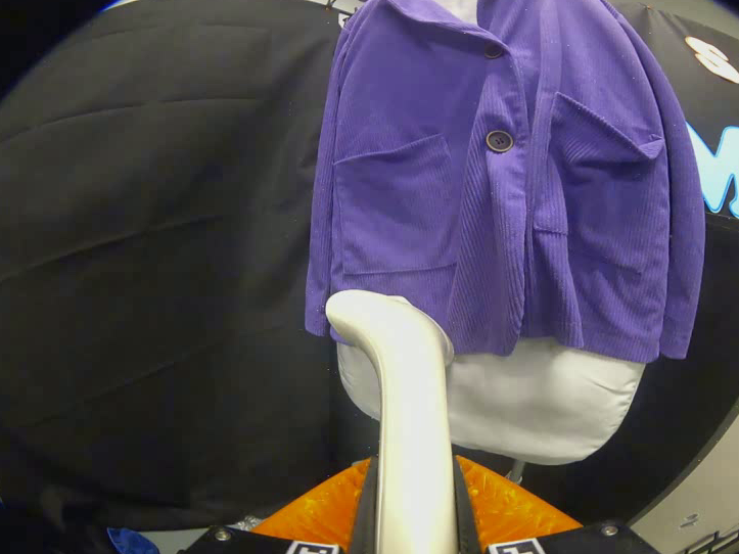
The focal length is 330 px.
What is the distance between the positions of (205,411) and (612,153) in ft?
3.23

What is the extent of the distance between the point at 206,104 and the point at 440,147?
2.422 feet

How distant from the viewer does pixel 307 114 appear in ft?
2.99

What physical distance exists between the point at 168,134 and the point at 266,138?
0.28 metres

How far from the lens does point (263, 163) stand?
829 mm

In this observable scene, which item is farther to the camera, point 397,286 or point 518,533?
point 397,286

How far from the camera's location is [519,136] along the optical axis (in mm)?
225

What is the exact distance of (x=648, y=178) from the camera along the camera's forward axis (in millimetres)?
178

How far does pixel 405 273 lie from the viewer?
305 mm

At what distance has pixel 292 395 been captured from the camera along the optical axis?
948 mm

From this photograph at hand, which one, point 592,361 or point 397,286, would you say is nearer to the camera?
point 592,361

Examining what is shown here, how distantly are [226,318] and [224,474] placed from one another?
548 mm

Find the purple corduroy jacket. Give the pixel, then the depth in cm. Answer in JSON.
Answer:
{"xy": [506, 172], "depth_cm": 22.9}

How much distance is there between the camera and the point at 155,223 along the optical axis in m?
0.65

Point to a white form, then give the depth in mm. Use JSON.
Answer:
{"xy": [536, 402], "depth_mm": 253}

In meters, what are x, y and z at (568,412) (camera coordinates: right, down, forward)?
(0.177, 0.136, 0.238)

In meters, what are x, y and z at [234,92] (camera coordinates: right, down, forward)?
(-0.382, -0.583, 0.723)

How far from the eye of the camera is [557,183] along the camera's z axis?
21.5 cm

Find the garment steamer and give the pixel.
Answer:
[408,427]

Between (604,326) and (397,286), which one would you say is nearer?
(604,326)
